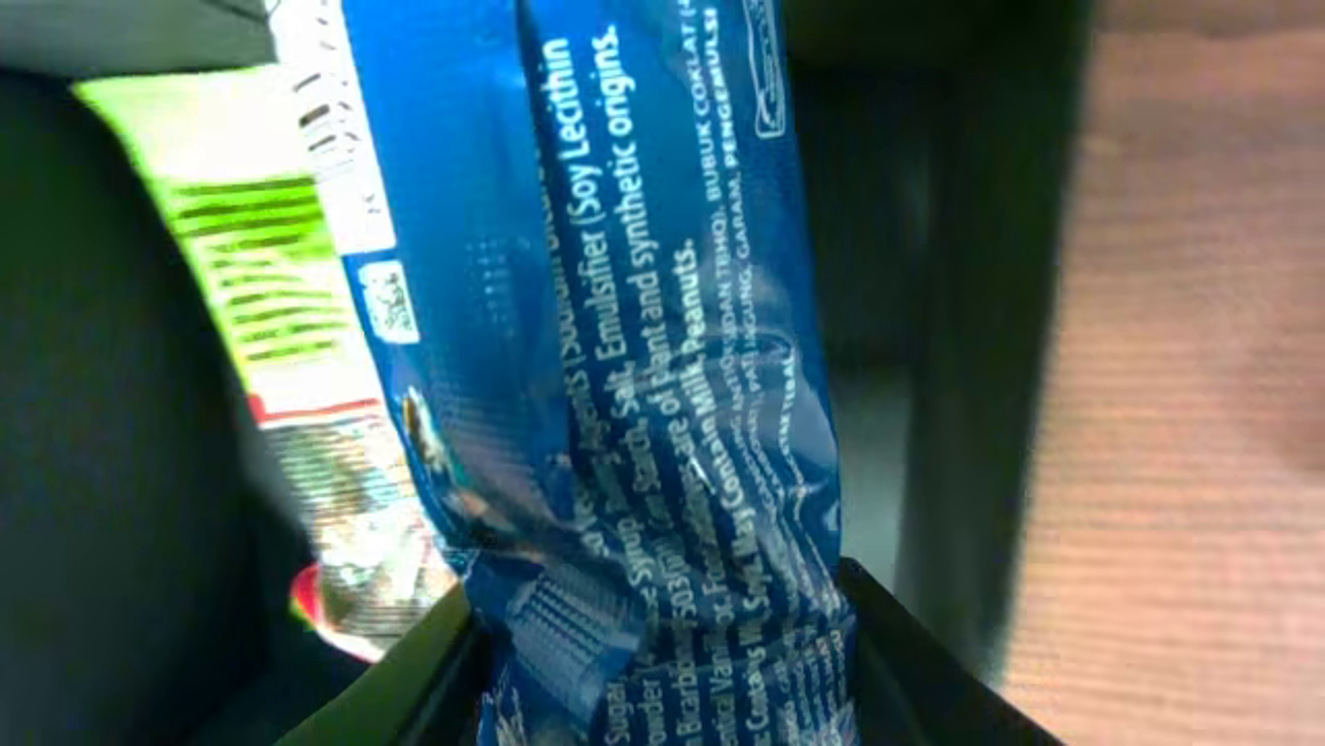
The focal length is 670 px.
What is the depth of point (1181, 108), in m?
0.139
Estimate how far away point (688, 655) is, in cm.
6.4
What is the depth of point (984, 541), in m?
0.170
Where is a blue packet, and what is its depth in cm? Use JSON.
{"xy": [560, 162], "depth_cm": 5.8}
